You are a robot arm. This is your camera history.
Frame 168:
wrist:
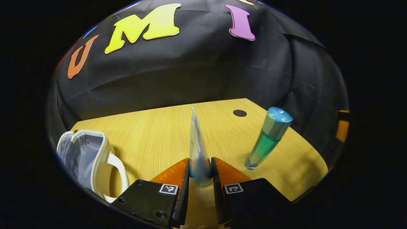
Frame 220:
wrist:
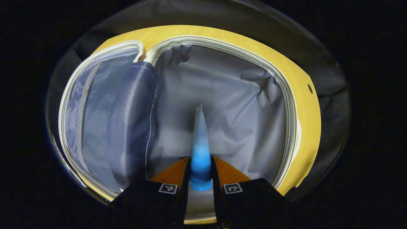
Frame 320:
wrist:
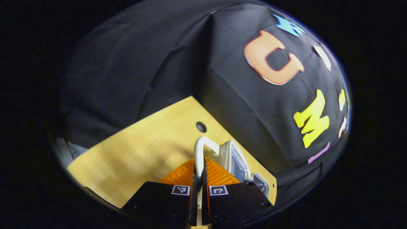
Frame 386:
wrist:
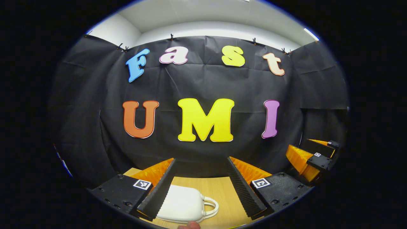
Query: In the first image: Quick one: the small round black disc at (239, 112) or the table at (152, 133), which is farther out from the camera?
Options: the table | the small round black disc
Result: the small round black disc
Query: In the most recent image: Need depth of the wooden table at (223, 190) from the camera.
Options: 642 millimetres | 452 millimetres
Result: 452 millimetres
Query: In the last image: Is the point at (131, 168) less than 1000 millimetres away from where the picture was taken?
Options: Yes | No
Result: Yes
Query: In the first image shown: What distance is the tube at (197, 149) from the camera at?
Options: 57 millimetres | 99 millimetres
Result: 99 millimetres
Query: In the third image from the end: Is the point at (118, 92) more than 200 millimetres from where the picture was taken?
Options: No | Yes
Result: No
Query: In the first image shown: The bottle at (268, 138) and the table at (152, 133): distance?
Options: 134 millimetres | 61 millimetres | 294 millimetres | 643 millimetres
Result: 294 millimetres
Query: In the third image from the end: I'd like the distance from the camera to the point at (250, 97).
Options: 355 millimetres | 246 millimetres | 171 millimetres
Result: 171 millimetres
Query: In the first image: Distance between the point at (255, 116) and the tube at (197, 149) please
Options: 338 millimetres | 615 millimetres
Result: 338 millimetres
